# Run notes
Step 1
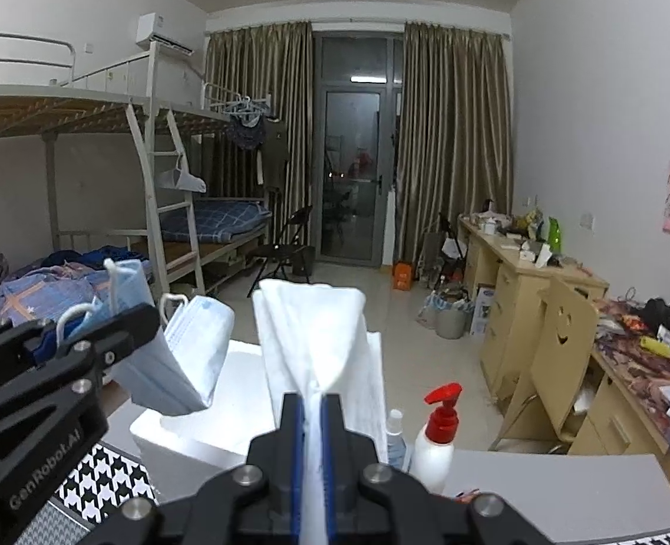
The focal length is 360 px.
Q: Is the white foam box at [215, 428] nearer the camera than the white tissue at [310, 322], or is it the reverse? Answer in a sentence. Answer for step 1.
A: Pretty sure it's the white tissue.
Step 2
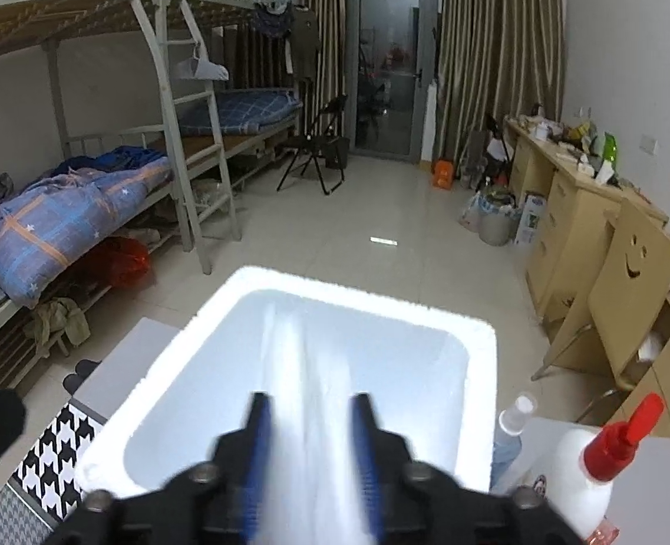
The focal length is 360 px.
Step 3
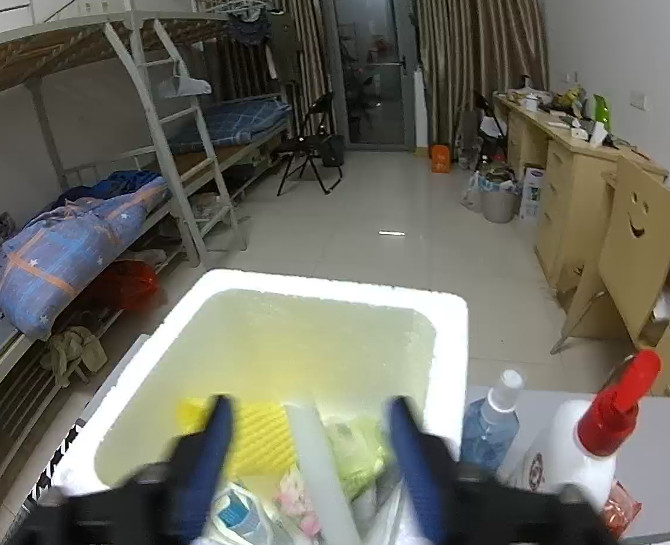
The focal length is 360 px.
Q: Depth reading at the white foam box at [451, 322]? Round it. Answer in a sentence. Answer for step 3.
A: I'd estimate 0.2 metres.
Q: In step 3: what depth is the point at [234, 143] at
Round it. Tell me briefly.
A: Roughly 2.6 metres.
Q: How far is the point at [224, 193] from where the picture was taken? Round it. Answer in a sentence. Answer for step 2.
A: The camera is 1.9 metres from the point at [224, 193].
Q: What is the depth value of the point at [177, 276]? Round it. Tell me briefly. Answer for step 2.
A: Looks like 1.8 metres.
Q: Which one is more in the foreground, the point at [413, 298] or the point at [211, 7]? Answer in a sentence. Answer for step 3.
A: It looks like the point at [413, 298] is nearer.
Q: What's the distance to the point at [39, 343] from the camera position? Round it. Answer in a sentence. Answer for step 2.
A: The depth is 1.1 metres.
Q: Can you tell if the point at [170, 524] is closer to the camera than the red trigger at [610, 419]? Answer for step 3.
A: Yes
